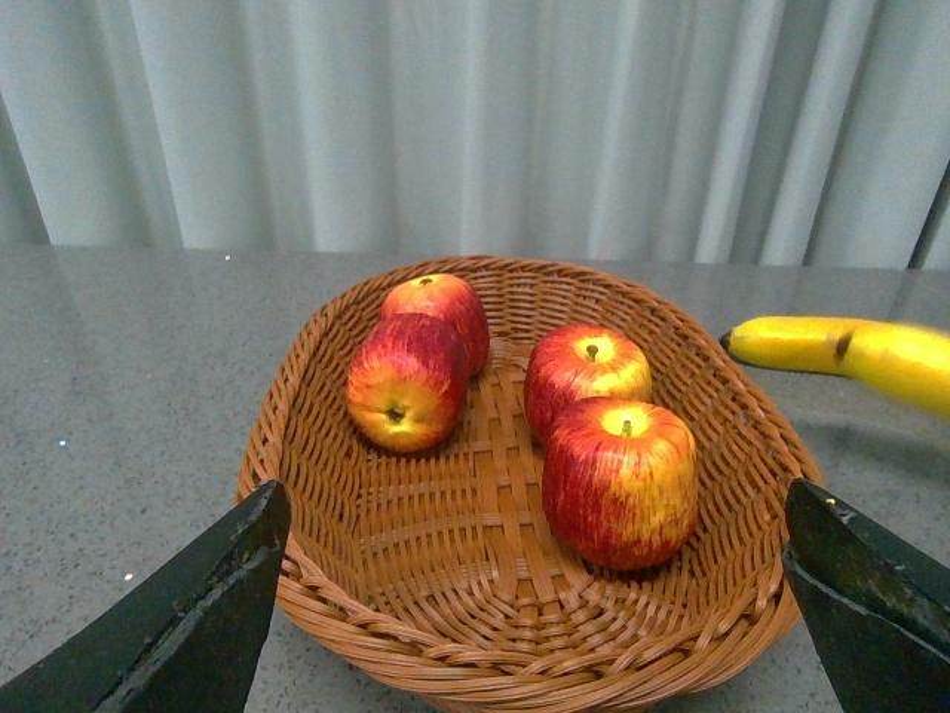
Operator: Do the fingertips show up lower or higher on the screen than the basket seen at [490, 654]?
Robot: higher
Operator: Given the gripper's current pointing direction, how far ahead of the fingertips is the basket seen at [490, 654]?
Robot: 0.022 metres
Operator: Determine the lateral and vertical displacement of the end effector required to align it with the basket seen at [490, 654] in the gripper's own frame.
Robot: left: 0.004 metres, then down: 0.079 metres
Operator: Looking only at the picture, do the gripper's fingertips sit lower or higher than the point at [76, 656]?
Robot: higher
